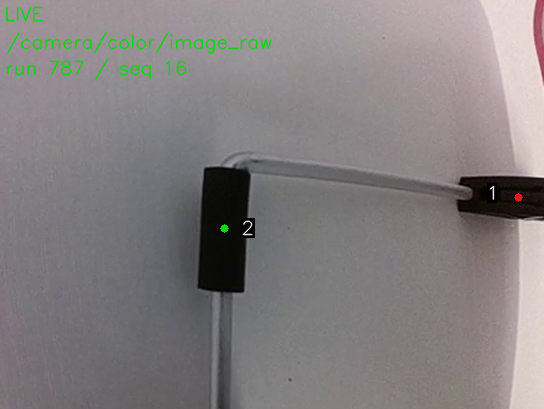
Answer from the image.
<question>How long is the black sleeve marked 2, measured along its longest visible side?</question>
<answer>The physical length of the black sleeve marked 2 comes to roughly 2.7 centimetres.</answer>
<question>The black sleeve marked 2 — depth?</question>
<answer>The picture puts the black sleeve marked 2 at a depth of 9.2 centimetres.</answer>
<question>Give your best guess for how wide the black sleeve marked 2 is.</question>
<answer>To fit around the black sleeve marked 2, the fingers should spread 1.0 centimetres.</answer>
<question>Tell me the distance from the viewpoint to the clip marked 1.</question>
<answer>The clip marked 1 appears at a camera distance of 11.7 centimetres.</answer>
